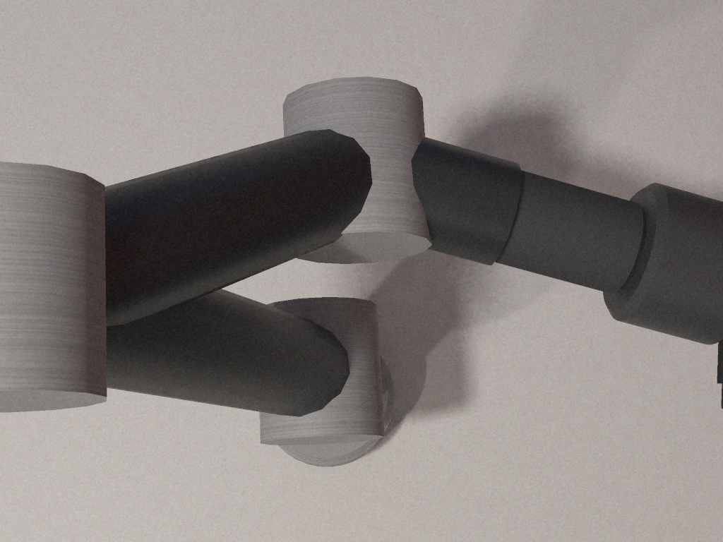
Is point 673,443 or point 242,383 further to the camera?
point 673,443

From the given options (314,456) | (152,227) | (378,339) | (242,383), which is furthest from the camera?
(314,456)

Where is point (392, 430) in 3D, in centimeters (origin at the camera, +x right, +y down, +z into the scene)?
(1.9, 10.1, 77.5)

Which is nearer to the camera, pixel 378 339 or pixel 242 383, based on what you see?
pixel 242 383

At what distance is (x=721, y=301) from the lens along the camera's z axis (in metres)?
0.545

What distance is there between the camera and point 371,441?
0.740 m

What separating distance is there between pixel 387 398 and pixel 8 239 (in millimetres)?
408

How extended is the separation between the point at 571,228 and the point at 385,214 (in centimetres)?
8.7

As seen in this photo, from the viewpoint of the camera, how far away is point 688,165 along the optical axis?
2.657ft

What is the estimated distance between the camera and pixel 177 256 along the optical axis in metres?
0.421

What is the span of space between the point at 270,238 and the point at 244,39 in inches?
15.46

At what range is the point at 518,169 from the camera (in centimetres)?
54.9

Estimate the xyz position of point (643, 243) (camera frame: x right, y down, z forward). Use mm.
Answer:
(127, -13, 551)

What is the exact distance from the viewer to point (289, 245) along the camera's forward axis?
0.481m

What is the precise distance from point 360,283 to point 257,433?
4.61 inches

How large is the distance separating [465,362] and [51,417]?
0.266m

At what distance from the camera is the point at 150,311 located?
1.387 feet

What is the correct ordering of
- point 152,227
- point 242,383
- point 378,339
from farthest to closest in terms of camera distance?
1. point 378,339
2. point 242,383
3. point 152,227

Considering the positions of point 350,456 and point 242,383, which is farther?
point 350,456

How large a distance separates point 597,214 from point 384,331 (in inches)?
10.42

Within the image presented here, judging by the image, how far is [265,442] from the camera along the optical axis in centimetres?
62.7

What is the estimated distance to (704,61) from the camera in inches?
32.47

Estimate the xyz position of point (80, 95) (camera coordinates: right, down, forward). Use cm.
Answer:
(-18.8, -11.8, 82.0)
